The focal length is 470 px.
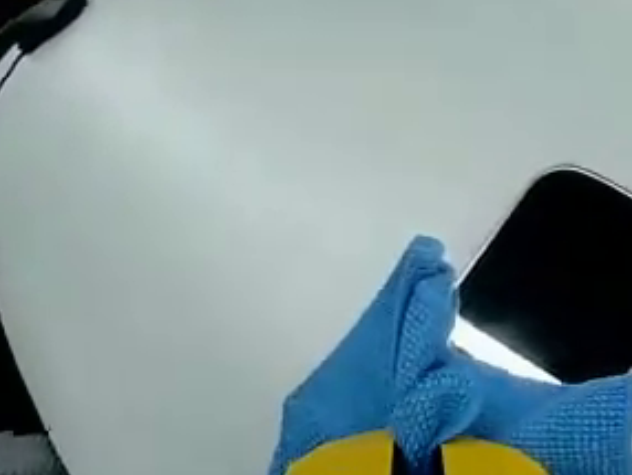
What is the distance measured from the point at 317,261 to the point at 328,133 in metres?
0.061

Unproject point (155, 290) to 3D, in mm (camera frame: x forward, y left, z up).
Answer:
(193, 70, -23)

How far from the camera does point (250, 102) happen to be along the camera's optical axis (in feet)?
0.747

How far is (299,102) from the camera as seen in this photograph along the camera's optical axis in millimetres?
216

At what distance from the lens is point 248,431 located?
15.0cm

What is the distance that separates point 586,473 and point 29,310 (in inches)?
10.30

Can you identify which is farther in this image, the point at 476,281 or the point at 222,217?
the point at 222,217

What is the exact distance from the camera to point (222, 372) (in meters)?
0.164

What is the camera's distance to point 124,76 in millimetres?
294

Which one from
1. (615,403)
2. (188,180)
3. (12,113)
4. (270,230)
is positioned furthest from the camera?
(12,113)

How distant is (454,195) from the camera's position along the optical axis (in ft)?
0.539

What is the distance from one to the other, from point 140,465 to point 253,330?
7.4cm

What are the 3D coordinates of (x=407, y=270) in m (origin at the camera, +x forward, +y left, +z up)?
(0.117, -0.023, -0.009)

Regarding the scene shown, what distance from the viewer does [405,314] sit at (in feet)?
0.363

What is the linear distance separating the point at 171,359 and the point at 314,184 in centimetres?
9.2

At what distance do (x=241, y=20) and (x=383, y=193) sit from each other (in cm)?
17.3

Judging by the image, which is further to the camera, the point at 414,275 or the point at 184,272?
the point at 184,272

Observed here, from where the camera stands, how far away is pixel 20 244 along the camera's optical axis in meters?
0.252

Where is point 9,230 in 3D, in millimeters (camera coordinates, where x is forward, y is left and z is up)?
(265, 209, 3)

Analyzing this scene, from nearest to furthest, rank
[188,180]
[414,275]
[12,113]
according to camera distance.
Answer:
1. [414,275]
2. [188,180]
3. [12,113]

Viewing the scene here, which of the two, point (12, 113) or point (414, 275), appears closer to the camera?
point (414, 275)

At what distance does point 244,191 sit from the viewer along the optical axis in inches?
7.88

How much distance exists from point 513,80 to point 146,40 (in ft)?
0.857
